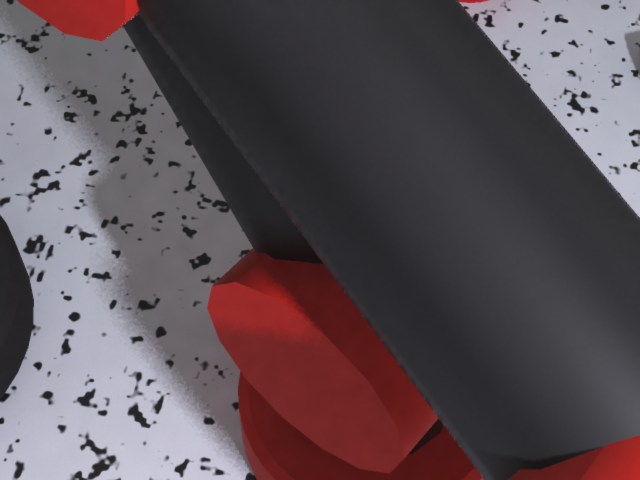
**Question:** Which of the spot at (322, 218) and the spot at (279, 346) is at the greater distance from the camera?
**Answer:** The more distant is the spot at (279, 346).

**Question:** What's the depth of the spot at (83, 313) in this frame in inches?
**Answer:** 18.9 in.

**Question:** Is the spot at (457, 173) less than 7 in out from the lens?
**Answer:** no

**Question:** How far back from the lens is the spot at (597, 390) in inches?
**Answer:** It's about 8.2 in away.

